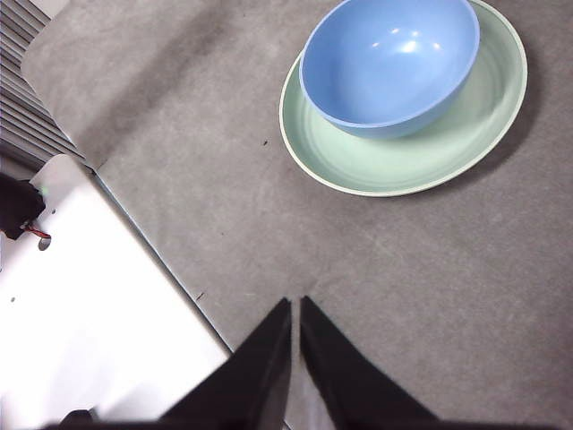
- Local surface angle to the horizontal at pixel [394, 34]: 49°
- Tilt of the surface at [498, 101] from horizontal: 41°
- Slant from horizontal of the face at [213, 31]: 0°
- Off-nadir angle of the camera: 31°
